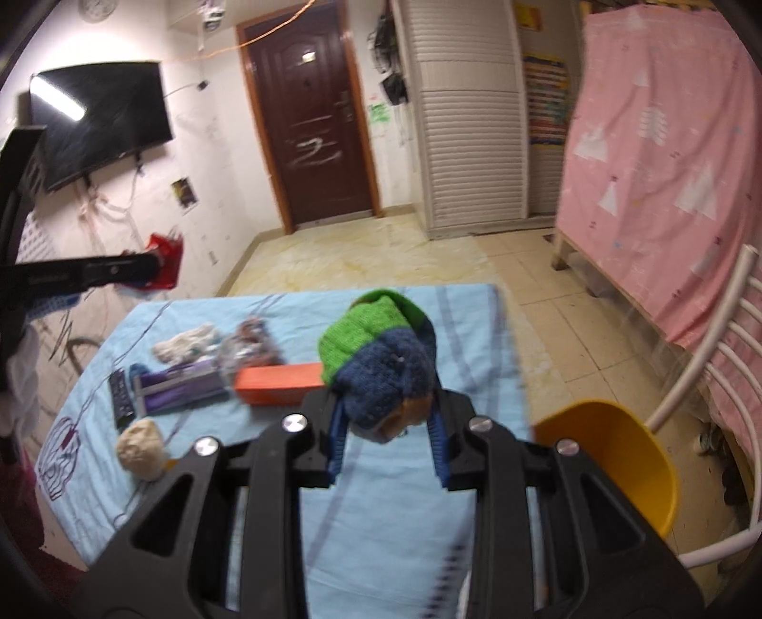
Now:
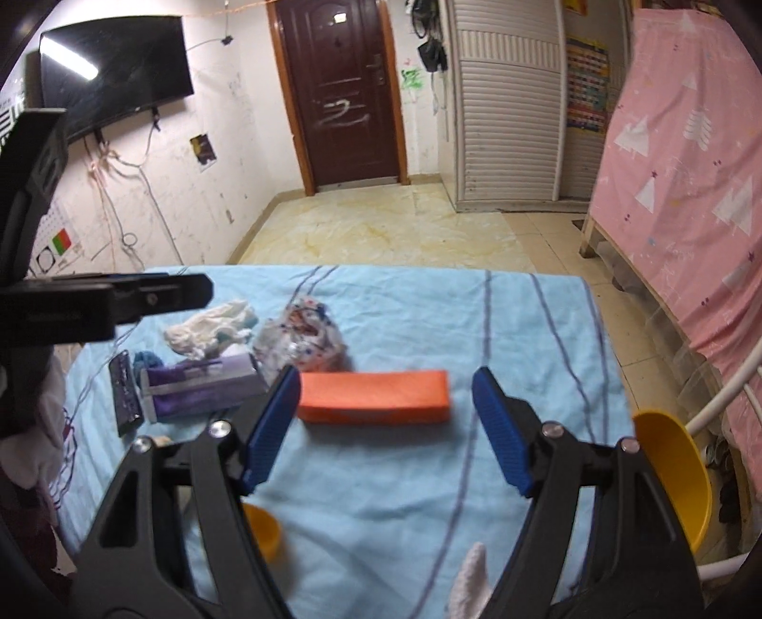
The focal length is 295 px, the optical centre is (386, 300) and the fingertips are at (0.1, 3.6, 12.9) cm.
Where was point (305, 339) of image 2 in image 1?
[249, 346]
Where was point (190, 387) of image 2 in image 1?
[170, 386]
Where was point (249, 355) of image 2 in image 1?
[214, 361]
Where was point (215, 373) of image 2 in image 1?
[187, 373]
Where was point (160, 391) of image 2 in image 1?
[149, 391]
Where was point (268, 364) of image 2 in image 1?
[225, 365]
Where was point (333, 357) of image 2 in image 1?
[269, 358]
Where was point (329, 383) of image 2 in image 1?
[263, 373]
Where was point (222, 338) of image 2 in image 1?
[196, 352]
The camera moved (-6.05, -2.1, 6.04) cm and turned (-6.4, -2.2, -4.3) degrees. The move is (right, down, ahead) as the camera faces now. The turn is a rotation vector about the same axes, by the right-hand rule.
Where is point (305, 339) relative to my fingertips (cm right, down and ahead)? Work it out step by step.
Match in image 1: (249, 346)
Lens distortion: too large to triangulate
Depth: about 18.8 cm
Right of the camera: about -5.3 cm
Down from the camera: about 2.6 cm
From the fingertips = (right, down, depth) - fingertips = (-5.3, 2.6, 18.8) - (0.1, 3.6, 12.9) = (-5.4, -1.0, 5.9) cm
Between the fingers? no
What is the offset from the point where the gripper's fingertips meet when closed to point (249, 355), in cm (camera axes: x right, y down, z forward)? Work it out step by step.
Match in image 1: (214, 361)
Lens distortion: too large to triangulate
Depth: about 18.5 cm
Right of the camera: about -9.5 cm
Down from the camera: about 3.8 cm
From the fingertips = (right, down, depth) - fingertips = (-9.5, 3.8, 18.5) - (0.1, 3.6, 12.9) = (-9.6, 0.2, 5.6) cm
Between the fingers? no
